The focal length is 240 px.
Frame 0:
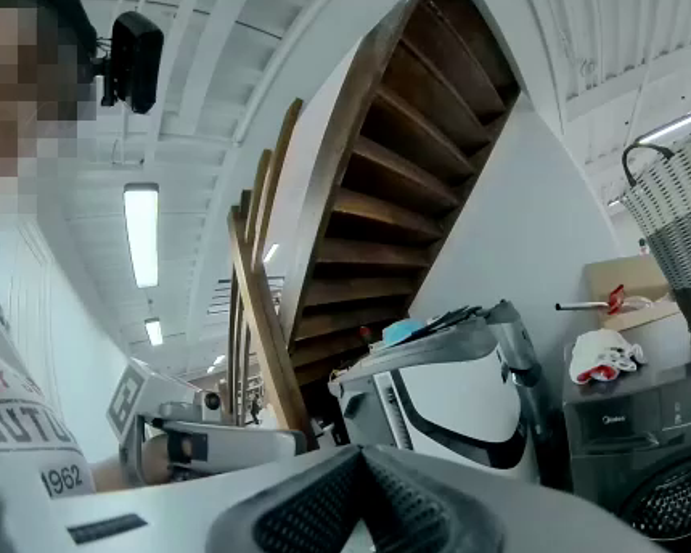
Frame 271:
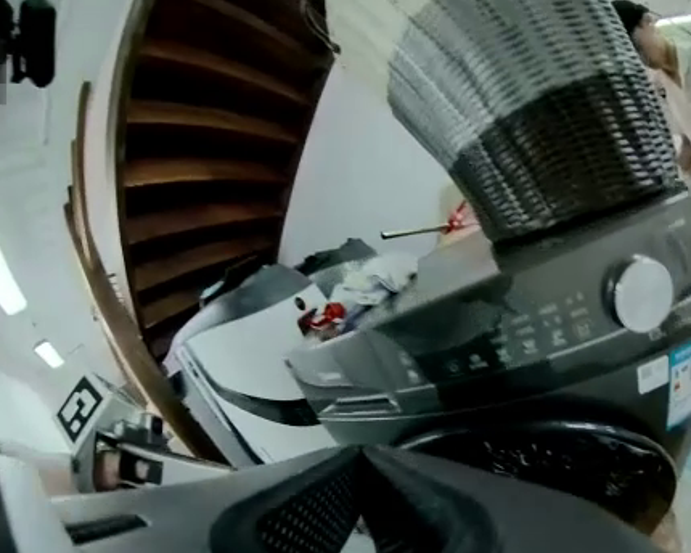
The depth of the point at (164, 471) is 0.12m.
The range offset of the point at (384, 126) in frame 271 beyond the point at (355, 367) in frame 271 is 1.19m.
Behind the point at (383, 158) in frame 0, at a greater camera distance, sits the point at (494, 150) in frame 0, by 0.43m.
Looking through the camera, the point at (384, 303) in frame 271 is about 0.37m away.
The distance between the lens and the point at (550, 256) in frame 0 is 1.38m.
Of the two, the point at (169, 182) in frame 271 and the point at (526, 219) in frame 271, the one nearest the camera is the point at (526, 219) in frame 271.
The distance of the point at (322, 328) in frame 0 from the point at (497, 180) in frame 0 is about 1.70m.
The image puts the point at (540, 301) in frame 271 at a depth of 0.18m.
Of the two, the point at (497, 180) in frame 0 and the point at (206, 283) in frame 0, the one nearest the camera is the point at (497, 180) in frame 0.
